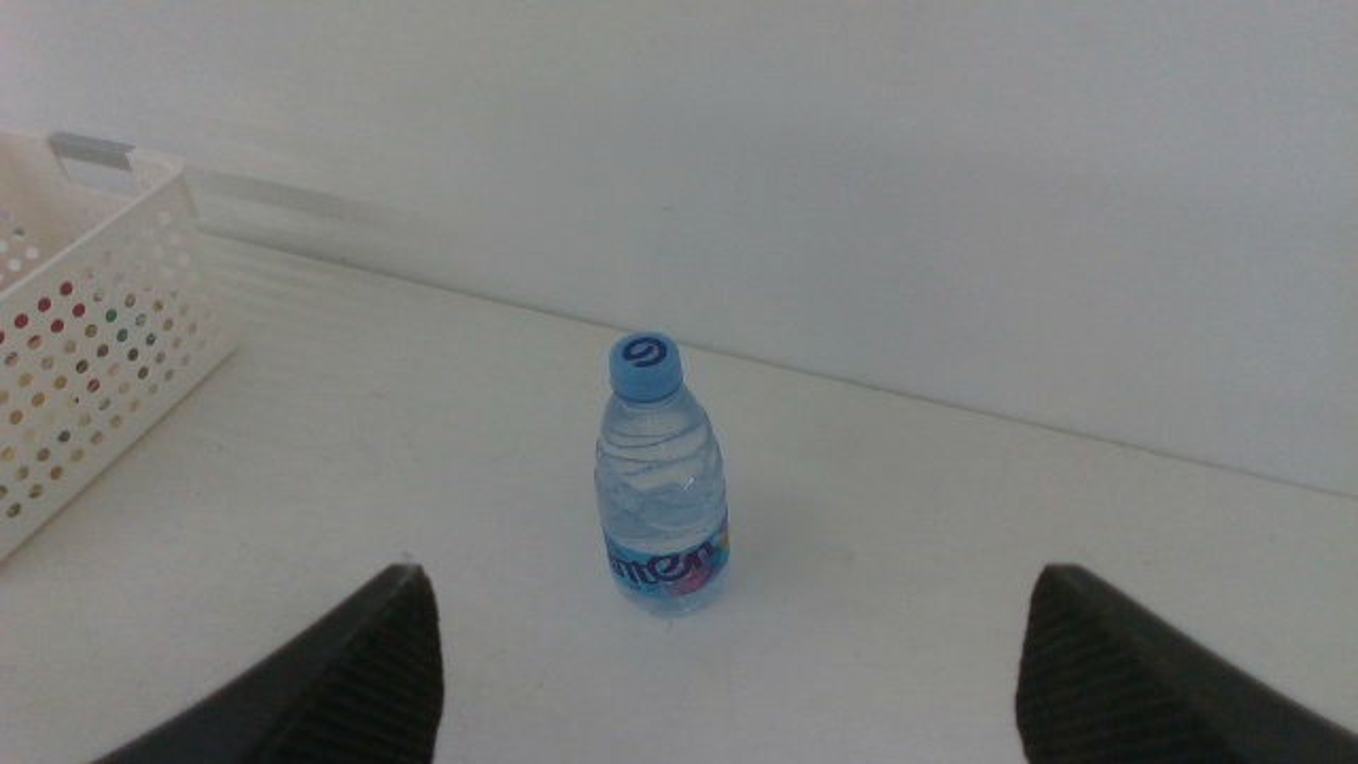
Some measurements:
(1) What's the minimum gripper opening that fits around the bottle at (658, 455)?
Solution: 2.4 in
